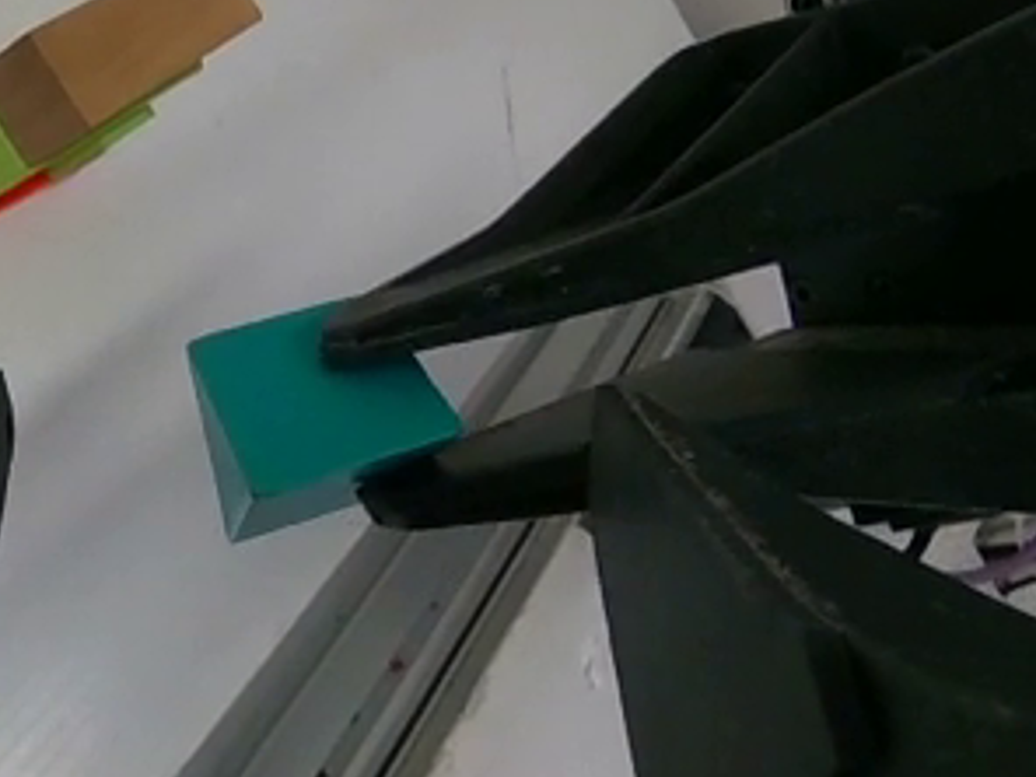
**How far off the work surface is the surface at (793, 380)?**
Around 23.6 cm

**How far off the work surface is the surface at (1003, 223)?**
Around 25.8 cm

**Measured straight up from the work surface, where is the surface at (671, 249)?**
Around 23.3 cm

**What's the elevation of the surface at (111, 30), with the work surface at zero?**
Around 8.7 cm

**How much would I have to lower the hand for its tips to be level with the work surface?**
Around 19.9 cm

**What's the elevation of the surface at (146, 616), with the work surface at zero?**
Around 0.0 cm

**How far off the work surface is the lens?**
Around 30.1 cm

